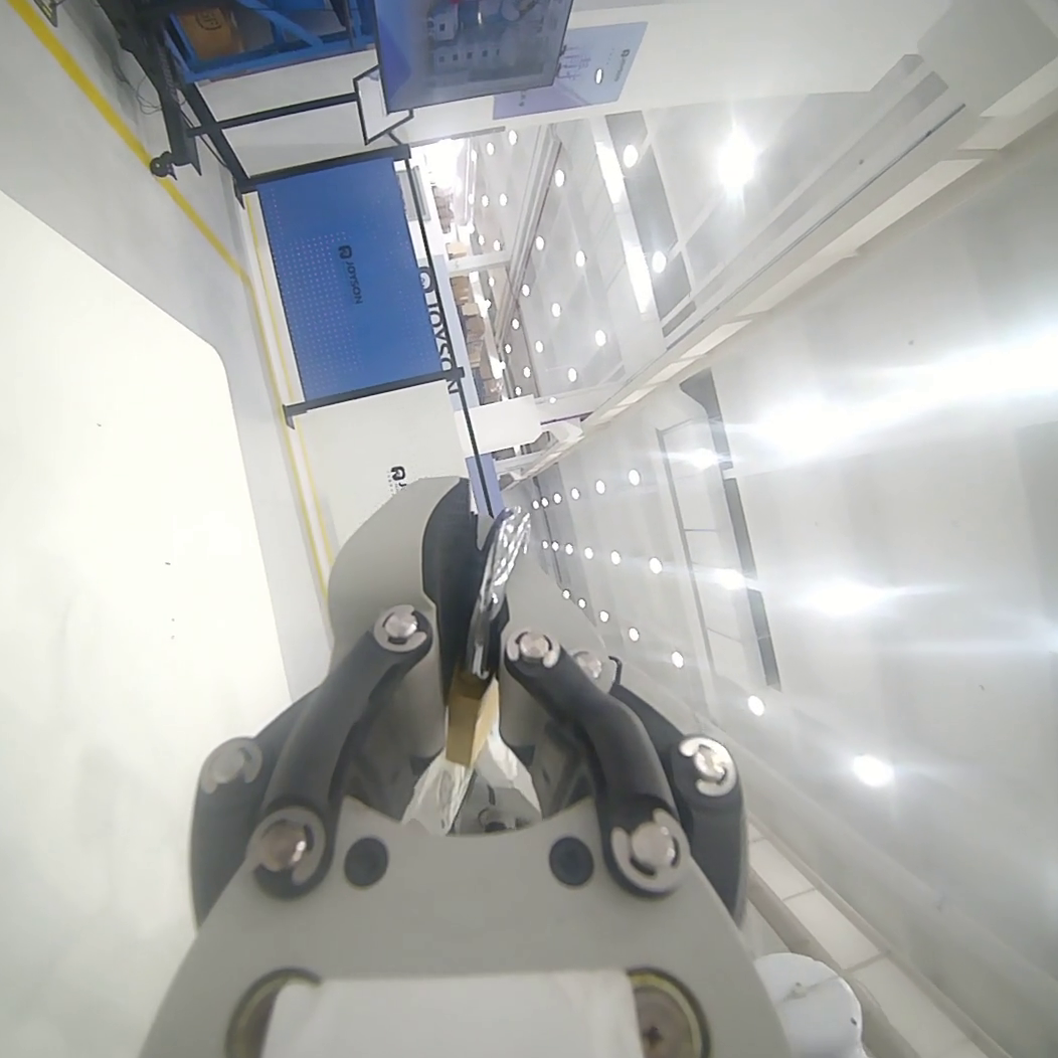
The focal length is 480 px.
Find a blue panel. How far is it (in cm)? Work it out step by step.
Location: (348, 291)
Edge pixels: (325, 169), (373, 385)
Span in the image = √((373 - 325)² + (385 - 169)²) = 221 px
Actual span ≈ 154.2 cm
Distance = focal length × actual span / span in the image = 480 × 154.2 / 221 = 334.9 cm
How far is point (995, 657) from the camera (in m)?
3.088
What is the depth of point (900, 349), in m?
3.322
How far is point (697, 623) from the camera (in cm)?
627.0
